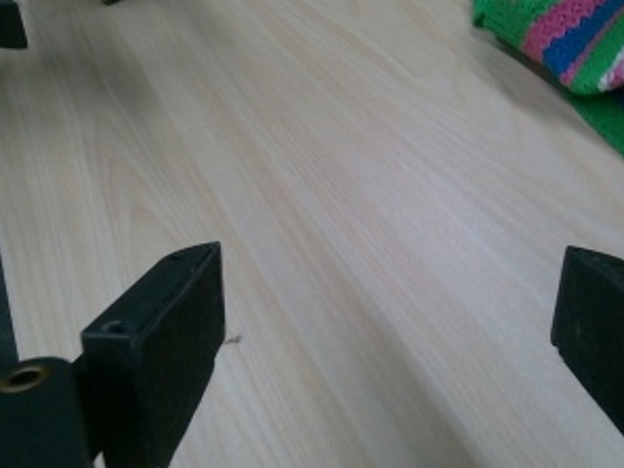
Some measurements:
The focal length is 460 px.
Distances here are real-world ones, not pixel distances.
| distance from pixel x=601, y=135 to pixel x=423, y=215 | 9 cm. |
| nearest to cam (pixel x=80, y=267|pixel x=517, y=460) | Pixel x=517, y=460. |
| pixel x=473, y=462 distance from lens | 14 cm. |
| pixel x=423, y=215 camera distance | 20 cm. |
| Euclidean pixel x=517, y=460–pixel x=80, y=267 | 20 cm. |
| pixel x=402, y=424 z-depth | 15 cm. |
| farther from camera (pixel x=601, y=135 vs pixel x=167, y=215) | Pixel x=167, y=215. |
